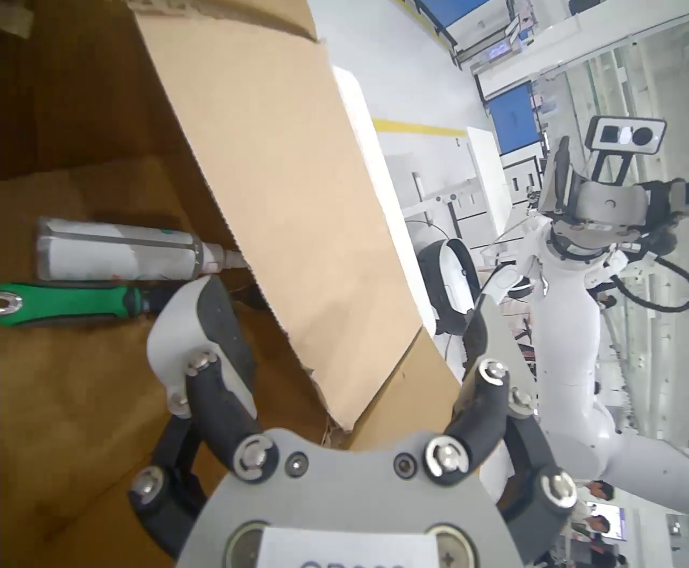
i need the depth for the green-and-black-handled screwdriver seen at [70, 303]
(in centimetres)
I'd say 15.2cm.

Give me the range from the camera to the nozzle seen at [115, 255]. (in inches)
Maybe 6.3in.

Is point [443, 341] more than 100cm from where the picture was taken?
Yes.

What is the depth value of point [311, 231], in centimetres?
That's 14.8cm.

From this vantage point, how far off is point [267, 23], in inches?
Somewhere near 5.4in.

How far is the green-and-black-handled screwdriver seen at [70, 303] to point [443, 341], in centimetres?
~232.4cm

